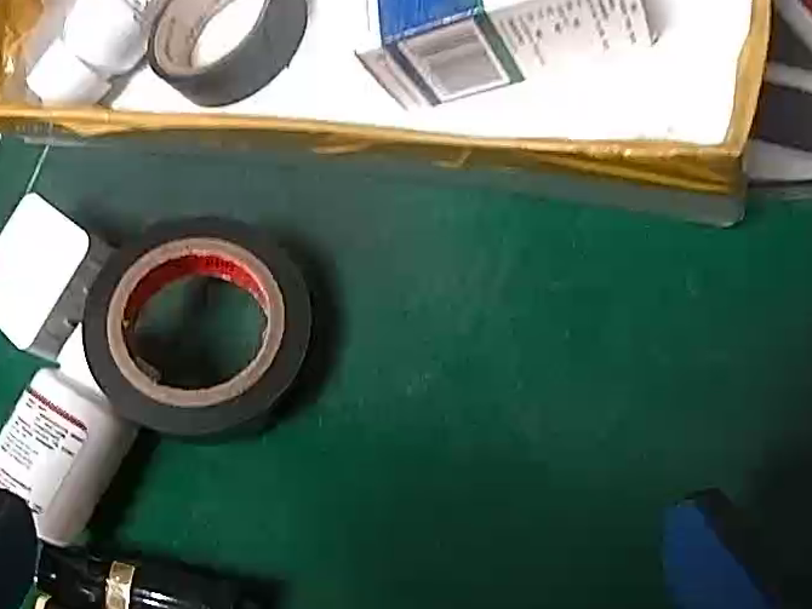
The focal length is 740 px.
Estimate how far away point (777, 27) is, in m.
0.175
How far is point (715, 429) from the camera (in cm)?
15.1
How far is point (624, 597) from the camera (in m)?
0.146
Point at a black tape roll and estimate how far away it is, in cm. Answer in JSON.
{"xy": [204, 245], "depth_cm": 19.9}
